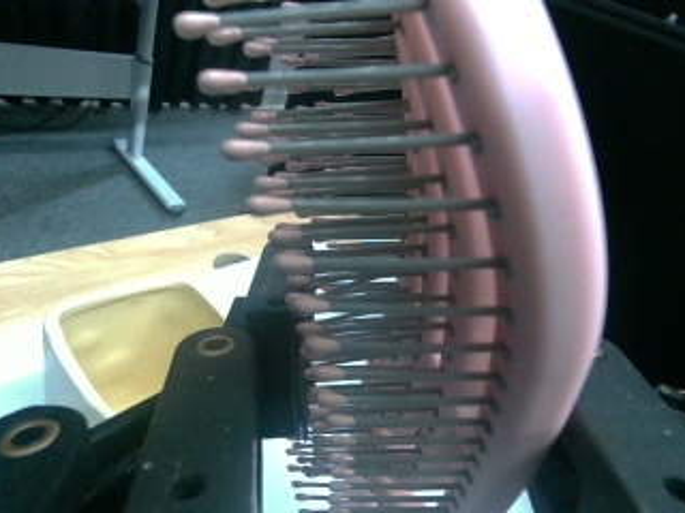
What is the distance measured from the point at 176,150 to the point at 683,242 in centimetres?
175.4

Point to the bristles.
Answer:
(354, 266)

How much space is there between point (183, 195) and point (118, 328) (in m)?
1.516

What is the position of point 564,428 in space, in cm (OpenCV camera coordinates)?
(3.0, 2.3, 6.4)

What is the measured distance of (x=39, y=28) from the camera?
1.463 metres

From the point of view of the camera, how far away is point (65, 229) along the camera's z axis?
1.324 m

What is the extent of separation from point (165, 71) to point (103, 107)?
1.033ft

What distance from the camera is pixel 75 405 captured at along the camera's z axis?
0.194 m

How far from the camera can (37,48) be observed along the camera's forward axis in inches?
52.94

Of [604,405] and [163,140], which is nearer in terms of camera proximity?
[604,405]

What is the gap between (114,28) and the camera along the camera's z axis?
1.607 m

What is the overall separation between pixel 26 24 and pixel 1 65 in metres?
0.213

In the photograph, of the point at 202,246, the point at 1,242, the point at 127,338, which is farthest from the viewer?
the point at 1,242

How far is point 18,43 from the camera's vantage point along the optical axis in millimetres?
1442

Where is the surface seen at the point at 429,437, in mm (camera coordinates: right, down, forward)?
(14, 28, 73)

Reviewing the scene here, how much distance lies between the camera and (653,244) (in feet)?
3.150

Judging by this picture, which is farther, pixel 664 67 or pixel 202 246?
pixel 664 67

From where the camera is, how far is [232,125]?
7.755 ft
